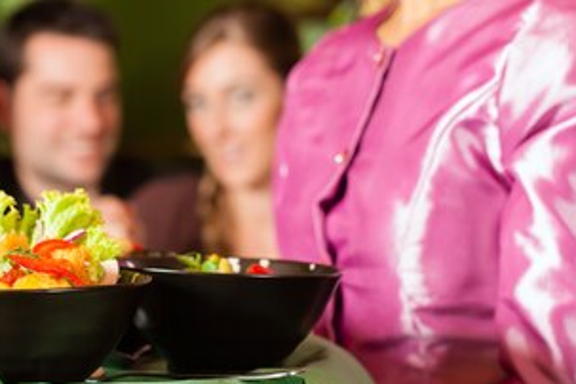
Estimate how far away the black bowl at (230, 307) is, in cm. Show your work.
Opposite edges: (122, 265), (339, 274)
True span: about 13.8 cm
Apparent span = sqrt((339 - 122)^2 + (274 - 265)^2) = 217 px
Focal length: about 1330 px
Distance from the camera = focal length * true span / apparent span = 1330 * 13.8 / 217 = 84.6 cm
